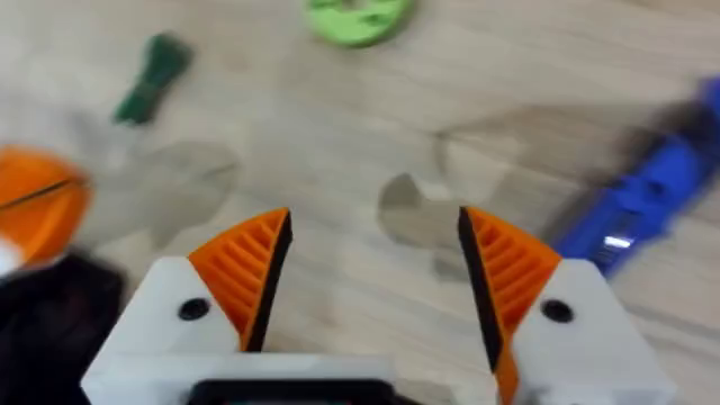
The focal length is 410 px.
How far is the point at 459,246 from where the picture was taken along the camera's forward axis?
0.370 metres

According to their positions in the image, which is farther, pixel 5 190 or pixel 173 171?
pixel 173 171

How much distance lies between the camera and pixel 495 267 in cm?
12.8

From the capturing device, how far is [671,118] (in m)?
0.314

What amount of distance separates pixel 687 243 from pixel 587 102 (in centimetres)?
13.7

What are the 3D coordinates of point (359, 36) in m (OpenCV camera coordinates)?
(-0.005, -0.133, 0.343)

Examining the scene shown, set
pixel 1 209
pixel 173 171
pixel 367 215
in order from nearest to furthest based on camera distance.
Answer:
pixel 1 209 < pixel 367 215 < pixel 173 171

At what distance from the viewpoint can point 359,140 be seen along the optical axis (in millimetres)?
378

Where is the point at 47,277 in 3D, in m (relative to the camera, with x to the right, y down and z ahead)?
(-0.352, 0.090, 0.457)

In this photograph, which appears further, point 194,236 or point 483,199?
point 194,236

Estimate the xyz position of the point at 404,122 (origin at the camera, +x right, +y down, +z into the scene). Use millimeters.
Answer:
(35, -66, 365)

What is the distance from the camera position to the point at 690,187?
0.284 meters

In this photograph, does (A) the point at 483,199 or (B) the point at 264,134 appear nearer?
(A) the point at 483,199

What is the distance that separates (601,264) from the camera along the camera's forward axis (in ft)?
0.997

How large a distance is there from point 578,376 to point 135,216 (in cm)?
47.2

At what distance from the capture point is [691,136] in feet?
0.933

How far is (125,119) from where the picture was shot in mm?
414

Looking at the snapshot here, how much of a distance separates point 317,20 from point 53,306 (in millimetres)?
417

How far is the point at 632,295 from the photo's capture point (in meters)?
0.342

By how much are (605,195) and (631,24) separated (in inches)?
5.17

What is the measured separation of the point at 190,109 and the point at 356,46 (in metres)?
0.182

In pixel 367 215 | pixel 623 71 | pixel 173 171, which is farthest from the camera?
pixel 173 171

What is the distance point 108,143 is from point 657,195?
0.515 m
